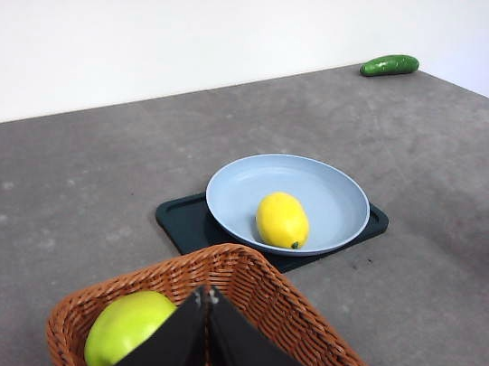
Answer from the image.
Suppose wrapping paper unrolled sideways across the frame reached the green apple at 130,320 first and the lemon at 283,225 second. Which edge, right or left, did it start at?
left
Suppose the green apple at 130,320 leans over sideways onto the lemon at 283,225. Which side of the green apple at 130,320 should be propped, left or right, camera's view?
right
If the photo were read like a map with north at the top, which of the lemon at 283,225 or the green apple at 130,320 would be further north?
the lemon
